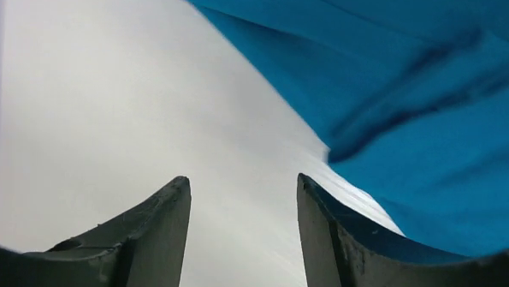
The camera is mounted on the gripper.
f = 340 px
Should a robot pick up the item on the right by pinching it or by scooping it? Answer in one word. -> Pinching
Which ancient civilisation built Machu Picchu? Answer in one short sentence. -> The Inca built Machu Picchu.
Tell me whether the teal cloth at <372, 44> is left or right of the end effector. -> right
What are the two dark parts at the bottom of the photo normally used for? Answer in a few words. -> Gripping and holding objects
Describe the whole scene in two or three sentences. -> A blue, fabric-like material with folds lies across the right side of a plain, pale surface. Two dark gripper fingers reach in from the bottom edge of the view. The picture is somewhat blurry, and no other objects stand out.
